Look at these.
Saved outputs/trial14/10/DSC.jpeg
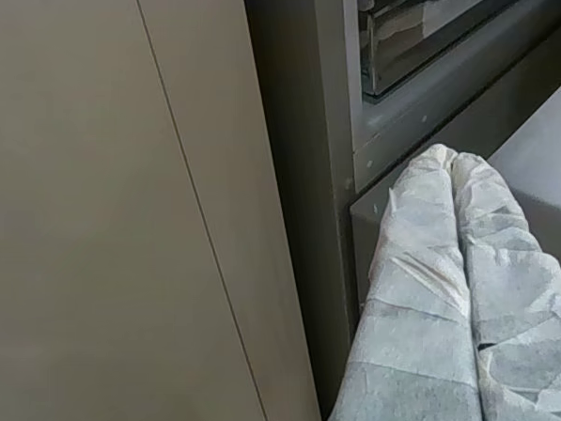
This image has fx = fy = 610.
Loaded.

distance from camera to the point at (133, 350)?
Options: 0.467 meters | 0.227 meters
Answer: 0.467 meters
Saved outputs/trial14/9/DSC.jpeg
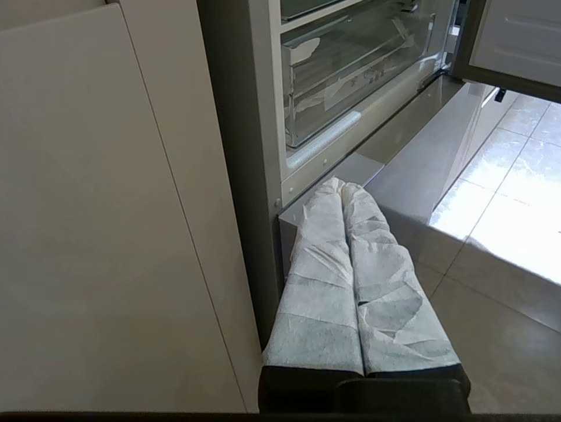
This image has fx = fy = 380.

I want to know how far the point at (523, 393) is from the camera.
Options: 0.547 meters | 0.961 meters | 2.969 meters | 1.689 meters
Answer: 0.961 meters
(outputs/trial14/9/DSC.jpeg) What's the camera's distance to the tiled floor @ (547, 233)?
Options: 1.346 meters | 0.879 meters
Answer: 1.346 meters
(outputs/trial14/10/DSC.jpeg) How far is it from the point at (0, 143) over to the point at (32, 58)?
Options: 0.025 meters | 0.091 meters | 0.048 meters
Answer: 0.048 meters
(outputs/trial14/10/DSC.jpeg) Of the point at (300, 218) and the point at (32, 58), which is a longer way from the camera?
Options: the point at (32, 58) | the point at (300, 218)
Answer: the point at (300, 218)
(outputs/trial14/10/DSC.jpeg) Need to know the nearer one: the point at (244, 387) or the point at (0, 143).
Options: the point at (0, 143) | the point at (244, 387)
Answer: the point at (0, 143)
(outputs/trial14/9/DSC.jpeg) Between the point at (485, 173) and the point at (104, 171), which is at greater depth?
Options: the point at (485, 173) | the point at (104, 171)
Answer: the point at (485, 173)
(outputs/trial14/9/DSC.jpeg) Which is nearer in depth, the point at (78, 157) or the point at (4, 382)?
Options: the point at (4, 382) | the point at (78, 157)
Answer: the point at (78, 157)
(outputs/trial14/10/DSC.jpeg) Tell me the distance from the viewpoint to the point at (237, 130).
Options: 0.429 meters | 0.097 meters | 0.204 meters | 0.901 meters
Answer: 0.429 meters
